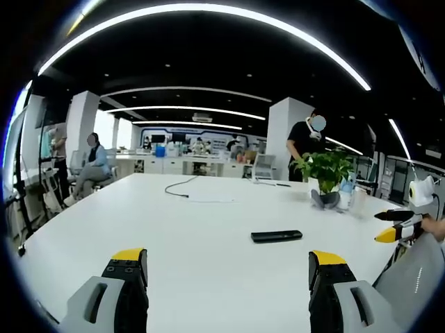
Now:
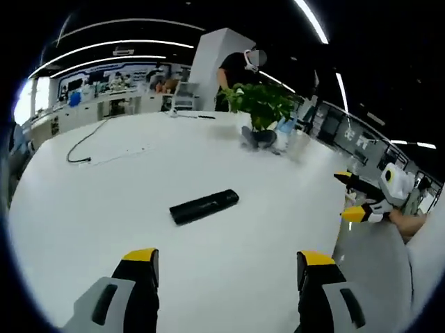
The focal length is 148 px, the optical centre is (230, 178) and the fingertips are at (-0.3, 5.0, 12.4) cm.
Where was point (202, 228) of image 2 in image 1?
[272, 248]
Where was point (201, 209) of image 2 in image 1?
[274, 237]
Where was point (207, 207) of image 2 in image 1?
[279, 237]
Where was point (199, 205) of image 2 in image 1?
[273, 234]
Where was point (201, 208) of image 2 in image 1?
[274, 237]
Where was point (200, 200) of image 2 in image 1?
[274, 232]
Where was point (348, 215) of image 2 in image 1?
[382, 237]
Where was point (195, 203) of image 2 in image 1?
[270, 233]
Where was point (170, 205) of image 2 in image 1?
[252, 232]
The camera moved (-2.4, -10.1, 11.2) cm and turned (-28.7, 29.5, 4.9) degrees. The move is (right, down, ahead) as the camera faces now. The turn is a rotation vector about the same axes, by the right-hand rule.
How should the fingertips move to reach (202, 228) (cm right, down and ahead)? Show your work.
In image 1: (272, 248)
Lens distortion: too large to triangulate
Depth by eye ≈ 25.6 cm
Right of the camera ≈ -5.1 cm
Down from the camera ≈ 9.3 cm
From the fingertips = (right, down, depth) − fingertips = (-5.1, 9.3, 25.6) − (-0.3, 5.0, 12.4) = (-4.8, 4.3, 13.2) cm
Between the fingers? no
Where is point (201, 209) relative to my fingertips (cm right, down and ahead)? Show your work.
In image 1: (274, 237)
Lens distortion: too large to triangulate
Depth by eye ≈ 28.0 cm
Right of the camera ≈ -5.6 cm
Down from the camera ≈ 6.1 cm
From the fingertips = (right, down, depth) − fingertips = (-5.6, 6.1, 28.0) − (-0.3, 5.0, 12.4) = (-5.3, 1.1, 15.6) cm
Between the fingers? no
